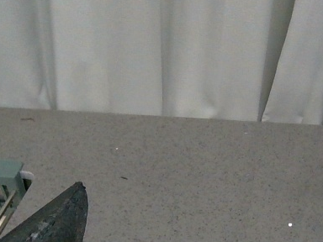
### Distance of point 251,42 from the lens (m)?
0.583 m

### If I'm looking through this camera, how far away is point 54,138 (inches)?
24.2 in

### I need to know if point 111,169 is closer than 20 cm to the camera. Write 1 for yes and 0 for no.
0

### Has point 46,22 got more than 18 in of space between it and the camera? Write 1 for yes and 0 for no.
1

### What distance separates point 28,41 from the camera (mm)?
648 mm

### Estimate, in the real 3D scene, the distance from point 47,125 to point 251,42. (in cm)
40.5 cm

